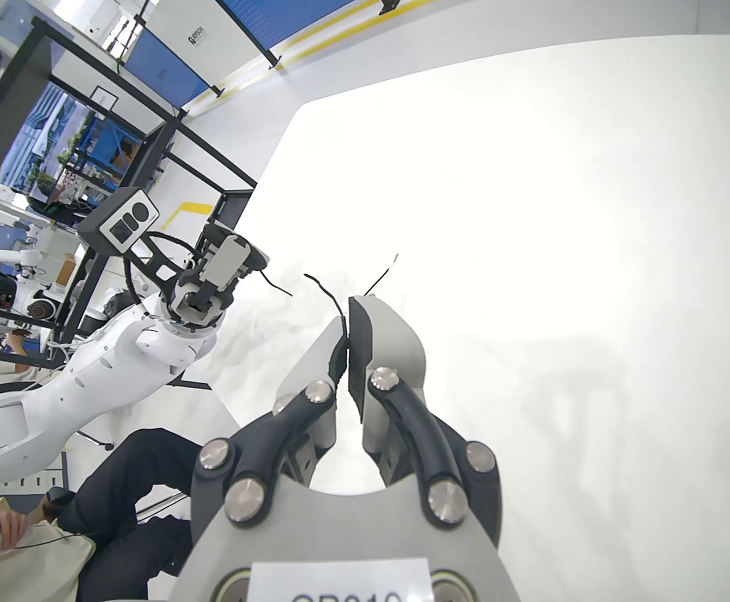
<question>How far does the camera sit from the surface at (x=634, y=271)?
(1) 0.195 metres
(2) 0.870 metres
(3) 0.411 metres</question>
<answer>1</answer>
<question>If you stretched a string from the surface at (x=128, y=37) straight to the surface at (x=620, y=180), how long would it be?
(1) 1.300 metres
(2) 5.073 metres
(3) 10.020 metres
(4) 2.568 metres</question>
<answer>2</answer>
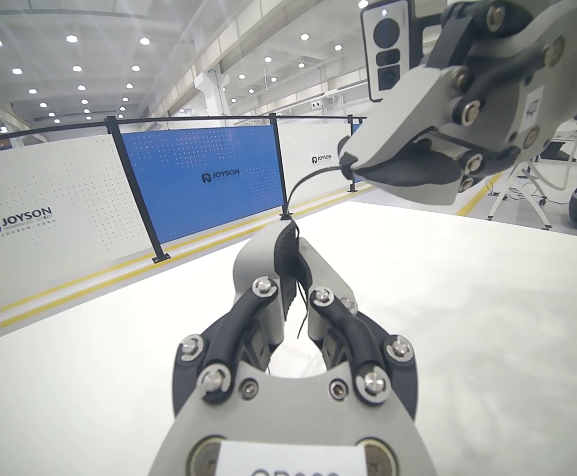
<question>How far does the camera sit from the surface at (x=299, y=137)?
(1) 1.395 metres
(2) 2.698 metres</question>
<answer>2</answer>
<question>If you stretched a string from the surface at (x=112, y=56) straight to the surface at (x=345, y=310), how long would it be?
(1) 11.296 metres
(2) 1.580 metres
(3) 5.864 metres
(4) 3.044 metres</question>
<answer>3</answer>
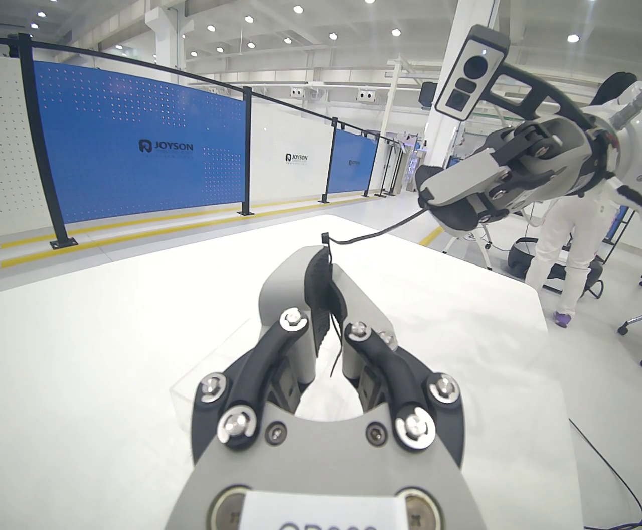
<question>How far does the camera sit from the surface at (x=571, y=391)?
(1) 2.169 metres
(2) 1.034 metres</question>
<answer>2</answer>
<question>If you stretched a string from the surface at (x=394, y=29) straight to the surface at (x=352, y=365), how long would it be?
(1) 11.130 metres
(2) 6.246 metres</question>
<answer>2</answer>
